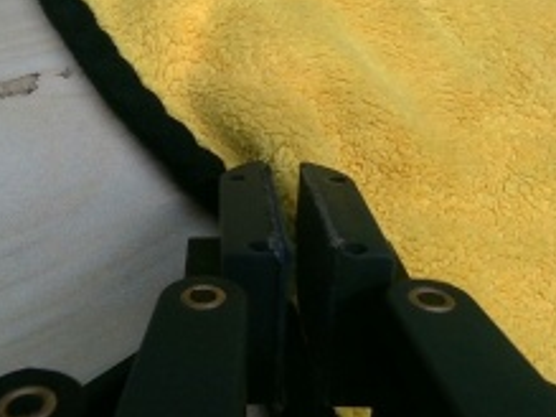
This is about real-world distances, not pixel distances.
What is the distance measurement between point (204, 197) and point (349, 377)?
0.166 feet

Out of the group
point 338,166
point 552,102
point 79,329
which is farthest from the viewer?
point 552,102

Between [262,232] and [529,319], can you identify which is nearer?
[262,232]

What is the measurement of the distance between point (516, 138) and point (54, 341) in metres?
0.120

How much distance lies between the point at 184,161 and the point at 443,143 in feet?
0.212

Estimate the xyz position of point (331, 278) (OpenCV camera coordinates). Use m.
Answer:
(0.007, 0.009, 0.078)

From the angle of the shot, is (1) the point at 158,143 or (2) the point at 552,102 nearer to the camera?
(1) the point at 158,143

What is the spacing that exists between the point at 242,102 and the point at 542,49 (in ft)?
0.306

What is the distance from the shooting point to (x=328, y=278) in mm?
78

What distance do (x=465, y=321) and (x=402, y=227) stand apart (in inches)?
2.26

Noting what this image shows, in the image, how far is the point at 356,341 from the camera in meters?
0.080

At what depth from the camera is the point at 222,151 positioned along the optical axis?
12.2 cm

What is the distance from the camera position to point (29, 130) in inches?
4.46

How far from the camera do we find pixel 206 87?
12.9cm

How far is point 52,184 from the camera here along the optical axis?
4.33 inches

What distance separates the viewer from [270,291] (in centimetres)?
7.7

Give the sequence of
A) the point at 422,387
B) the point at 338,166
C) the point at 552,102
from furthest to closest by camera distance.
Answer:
the point at 552,102 > the point at 338,166 > the point at 422,387

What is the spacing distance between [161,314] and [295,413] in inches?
1.30

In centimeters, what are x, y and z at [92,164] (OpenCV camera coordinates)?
(-3.9, -0.9, 11.4)

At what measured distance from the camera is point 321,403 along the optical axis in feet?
0.277

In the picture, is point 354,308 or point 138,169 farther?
point 138,169

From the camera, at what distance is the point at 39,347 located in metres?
0.098

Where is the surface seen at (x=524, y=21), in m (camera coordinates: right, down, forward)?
(0.073, -0.056, 0.166)
